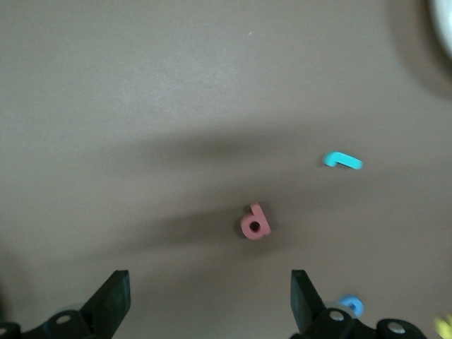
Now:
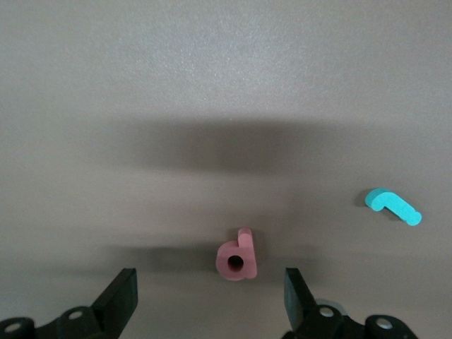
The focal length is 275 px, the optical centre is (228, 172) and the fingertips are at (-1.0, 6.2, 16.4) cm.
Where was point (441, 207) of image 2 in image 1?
[371, 152]
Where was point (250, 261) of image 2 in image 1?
[264, 223]
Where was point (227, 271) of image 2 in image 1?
[250, 233]
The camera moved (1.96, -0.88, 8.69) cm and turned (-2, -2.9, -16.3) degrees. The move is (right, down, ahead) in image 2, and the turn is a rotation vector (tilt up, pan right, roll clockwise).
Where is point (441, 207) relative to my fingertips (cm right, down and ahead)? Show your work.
Match in image 1: (371, 152)
Lens distortion: small
With the camera's turn undone = (371, 152) rotated by (2, 2.9, 16.3) degrees = (390, 186)
Parallax in x = 390 - 441 = -51 px
Pixels from centre = 390 - 228 = 162 px
Depth = (focal length × move right - pixels from centre × move ahead) / parallax = (275 × 1.96 - 162 × 8.69) / (-51) = (539 - 1407.78) / (-51) = -868.78 / (-51) = 17.0 cm
Right of the camera ≈ 13.3 cm
Down from the camera ≈ 2.2 cm
Offset = (right, down, depth) - fingertips = (13.3, 2.2, 17.0) - (-1.0, 6.2, 16.4) = (14.3, -4.0, 0.6) cm
If I closed now, would that point be between the fingertips? no
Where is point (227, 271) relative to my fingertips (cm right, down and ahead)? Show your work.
Match in image 1: (250, 233)
Lens distortion: small
With the camera's turn undone = (250, 233) rotated by (2, 2.9, 16.3) degrees = (247, 229)
Parallax in y = 229 - 271 = -42 px
Pixels from centre = 229 - 172 = 57 px
Depth = (focal length × move down - pixels from centre × move ahead) / parallax = (275 × (-0.88) - 57 × 8.69) / (-42) = (-242 - 495.33) / (-42) = -737.33 / (-42) = 17.6 cm
Right of the camera = (x - centre x) × depth / focal length = (227 - 228) × 17.6 / 275 = -0.1 cm
Down from the camera = (y - centre y) × depth / focal length = (271 - 172) × 17.6 / 275 = 6.3 cm
Offset = (right, down, depth) - fingertips = (-0.1, 6.3, 17.6) - (-1.0, 6.2, 16.4) = (0.9, 0.1, 1.2) cm
If I closed now, would that point be between the fingertips? maybe
